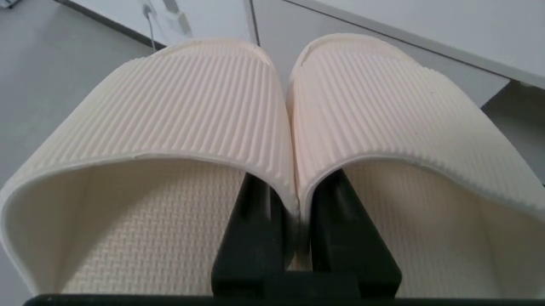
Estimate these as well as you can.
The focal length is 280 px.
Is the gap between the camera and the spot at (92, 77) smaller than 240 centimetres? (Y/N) Y.
